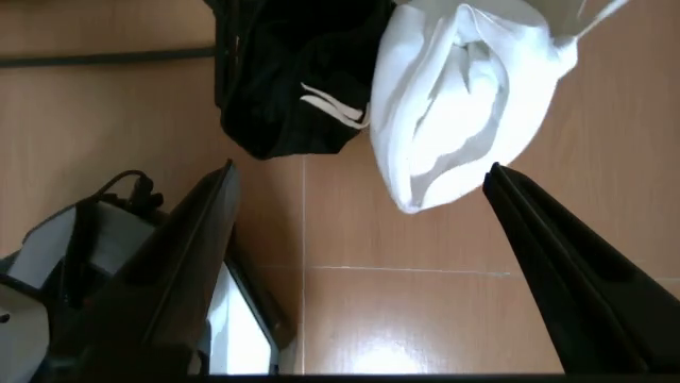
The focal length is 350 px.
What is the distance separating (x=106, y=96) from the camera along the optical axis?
0.785 metres

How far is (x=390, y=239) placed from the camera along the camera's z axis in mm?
706

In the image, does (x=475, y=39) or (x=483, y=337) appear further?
(x=483, y=337)

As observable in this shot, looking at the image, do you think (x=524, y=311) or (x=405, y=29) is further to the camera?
(x=524, y=311)

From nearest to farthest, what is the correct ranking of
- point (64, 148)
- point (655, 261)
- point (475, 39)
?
point (475, 39) → point (655, 261) → point (64, 148)

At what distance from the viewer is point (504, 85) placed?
327 mm

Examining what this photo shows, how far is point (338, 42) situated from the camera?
1.128 ft

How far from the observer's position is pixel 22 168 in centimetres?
81.4

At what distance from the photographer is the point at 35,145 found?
81.0cm

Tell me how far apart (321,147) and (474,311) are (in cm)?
51.0

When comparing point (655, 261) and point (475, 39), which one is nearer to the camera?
point (475, 39)

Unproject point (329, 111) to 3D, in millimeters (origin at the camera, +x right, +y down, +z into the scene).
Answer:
(-9, -84, 359)

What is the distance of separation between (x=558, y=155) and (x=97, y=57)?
1017 millimetres

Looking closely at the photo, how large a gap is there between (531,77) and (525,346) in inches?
22.50

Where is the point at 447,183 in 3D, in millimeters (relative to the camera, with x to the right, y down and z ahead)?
(121, -10, 384)

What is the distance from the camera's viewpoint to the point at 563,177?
662 mm

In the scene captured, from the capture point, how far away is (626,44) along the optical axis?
0.648 meters

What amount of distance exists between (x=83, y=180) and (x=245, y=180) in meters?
0.399

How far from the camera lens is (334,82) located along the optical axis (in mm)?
364

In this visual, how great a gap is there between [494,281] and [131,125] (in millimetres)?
852

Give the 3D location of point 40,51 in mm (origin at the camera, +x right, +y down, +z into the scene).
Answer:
(-709, -334, 809)

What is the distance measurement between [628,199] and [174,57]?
972 millimetres

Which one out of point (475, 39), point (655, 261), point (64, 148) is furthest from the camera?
point (64, 148)
